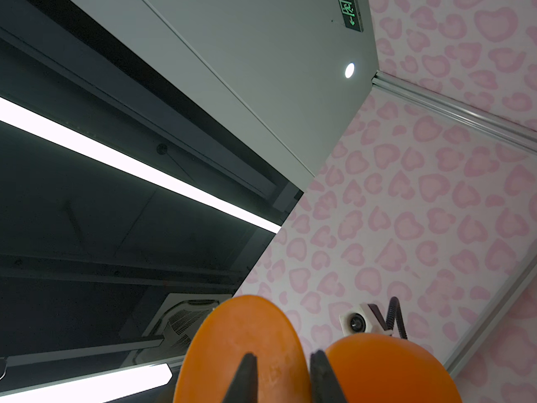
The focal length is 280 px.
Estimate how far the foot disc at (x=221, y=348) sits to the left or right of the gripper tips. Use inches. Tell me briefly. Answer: 0.8 inches to the left, roughly.
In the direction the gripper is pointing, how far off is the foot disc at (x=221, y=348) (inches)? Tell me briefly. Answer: Something like 0.4 inches.
